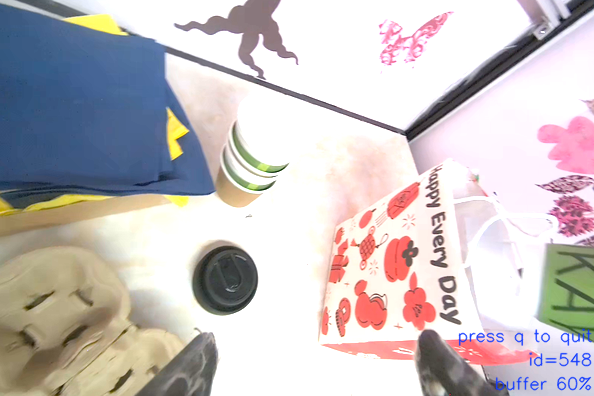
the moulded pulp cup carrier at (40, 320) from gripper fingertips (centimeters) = 30.8
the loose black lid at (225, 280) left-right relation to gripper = left
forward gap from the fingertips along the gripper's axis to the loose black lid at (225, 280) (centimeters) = 20.5
